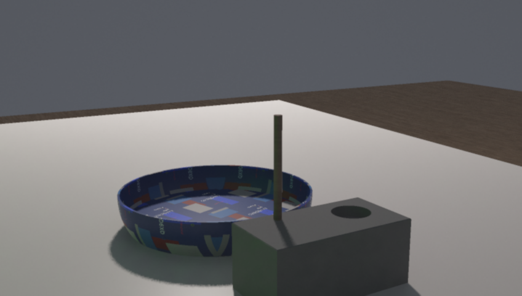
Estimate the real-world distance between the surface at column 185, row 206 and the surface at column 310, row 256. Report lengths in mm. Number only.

179

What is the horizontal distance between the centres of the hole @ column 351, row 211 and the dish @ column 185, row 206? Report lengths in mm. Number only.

125

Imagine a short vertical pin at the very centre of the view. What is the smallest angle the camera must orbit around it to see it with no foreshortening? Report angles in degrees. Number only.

13

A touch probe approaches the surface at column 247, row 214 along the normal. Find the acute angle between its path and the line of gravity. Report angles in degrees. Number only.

0

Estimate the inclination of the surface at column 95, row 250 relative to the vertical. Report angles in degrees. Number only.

90

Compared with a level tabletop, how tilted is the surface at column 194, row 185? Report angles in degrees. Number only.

72

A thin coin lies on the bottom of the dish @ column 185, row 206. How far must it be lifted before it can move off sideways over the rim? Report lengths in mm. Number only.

20

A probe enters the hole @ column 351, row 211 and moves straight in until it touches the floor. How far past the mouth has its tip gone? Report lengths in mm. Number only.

7

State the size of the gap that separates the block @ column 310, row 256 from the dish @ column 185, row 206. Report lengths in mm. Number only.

31

